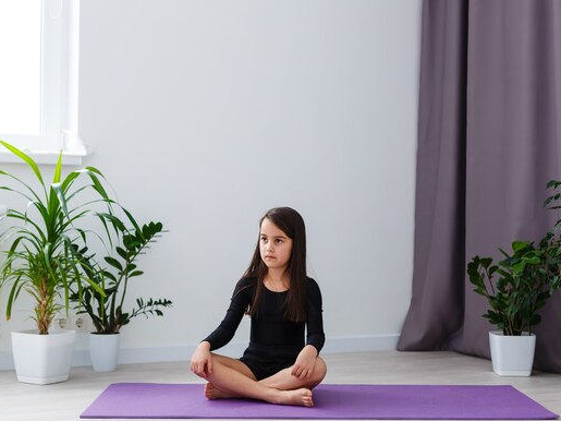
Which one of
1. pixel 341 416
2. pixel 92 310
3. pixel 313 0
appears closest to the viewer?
pixel 341 416

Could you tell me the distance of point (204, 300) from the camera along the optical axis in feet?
11.1

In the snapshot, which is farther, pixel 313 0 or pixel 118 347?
pixel 313 0

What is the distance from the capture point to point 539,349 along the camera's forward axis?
3111 millimetres

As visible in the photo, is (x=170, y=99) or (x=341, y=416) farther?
(x=170, y=99)

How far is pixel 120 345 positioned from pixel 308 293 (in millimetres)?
1051

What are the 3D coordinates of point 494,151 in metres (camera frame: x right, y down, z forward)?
(0.91, -0.25, 3.38)

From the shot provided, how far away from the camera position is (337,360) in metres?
3.35

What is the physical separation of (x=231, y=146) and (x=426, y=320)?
1.18 metres

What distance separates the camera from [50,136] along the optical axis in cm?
327

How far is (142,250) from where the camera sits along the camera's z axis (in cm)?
329

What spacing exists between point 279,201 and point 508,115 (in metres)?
1.05

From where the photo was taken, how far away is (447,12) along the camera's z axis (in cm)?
367

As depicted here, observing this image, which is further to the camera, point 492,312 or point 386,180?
point 386,180

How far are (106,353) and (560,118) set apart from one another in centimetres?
194

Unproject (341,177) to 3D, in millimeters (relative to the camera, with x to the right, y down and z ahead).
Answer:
(283, -154, 3685)

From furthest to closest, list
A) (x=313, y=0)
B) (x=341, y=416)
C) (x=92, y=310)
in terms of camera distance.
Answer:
(x=313, y=0), (x=92, y=310), (x=341, y=416)

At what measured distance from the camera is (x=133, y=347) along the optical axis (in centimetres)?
324

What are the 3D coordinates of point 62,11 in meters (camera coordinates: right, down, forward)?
(-0.89, -0.82, 3.27)

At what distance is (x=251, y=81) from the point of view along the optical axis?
11.5ft

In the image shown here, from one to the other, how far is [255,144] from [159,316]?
854 mm

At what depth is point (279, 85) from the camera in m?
3.57

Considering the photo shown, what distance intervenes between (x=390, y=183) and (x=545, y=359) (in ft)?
3.69
